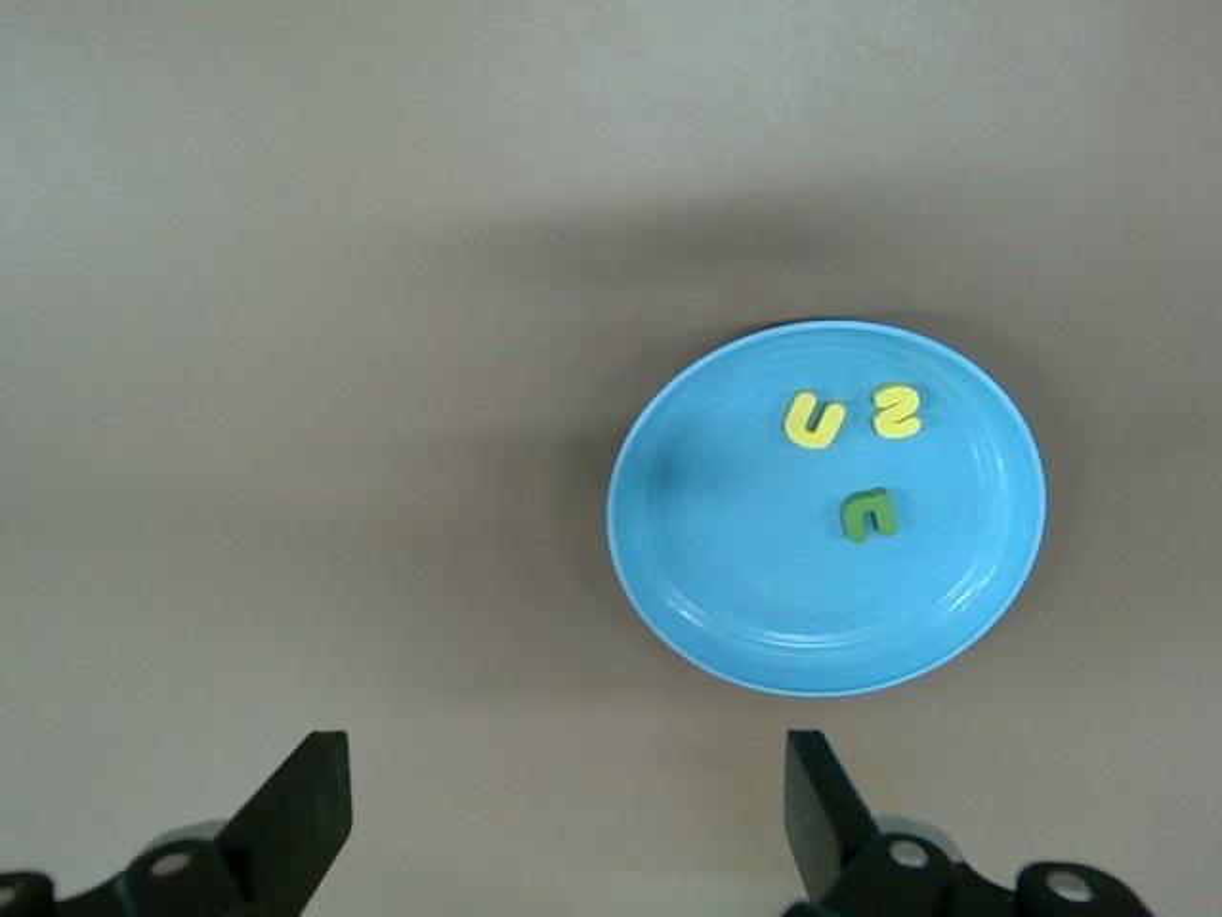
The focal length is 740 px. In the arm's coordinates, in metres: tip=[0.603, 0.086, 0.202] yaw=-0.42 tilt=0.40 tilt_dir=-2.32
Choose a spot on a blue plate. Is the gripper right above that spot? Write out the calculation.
Blue plate: at (808, 562)
Where the gripper would land: (647, 421)
Error right in the picture ≈ 0.080 m
Error up in the picture ≈ -0.080 m
Picture right, in the arm's axes = (cos(yaw), sin(yaw)) = (cos(-0.42), sin(-0.42)) = (0.913, -0.408)
Picture up, in the arm's axes = (-sin(yaw), cos(yaw)) = (0.408, 0.913)
Move = error right * picture right + error up * picture up = 0.080 * (0.913, -0.408) + (-0.080) * (0.408, 0.913) = (0.040, -0.106) m
New position = tip + move = (0.603, 0.086) + (0.040, -0.106) = (0.643, -0.020) m
Distance to move = sqrt(0.040^2 + (-0.106)^2) = 0.113 m
Lined up (within 0.02 m)? 0.113 >= 0.02, so no
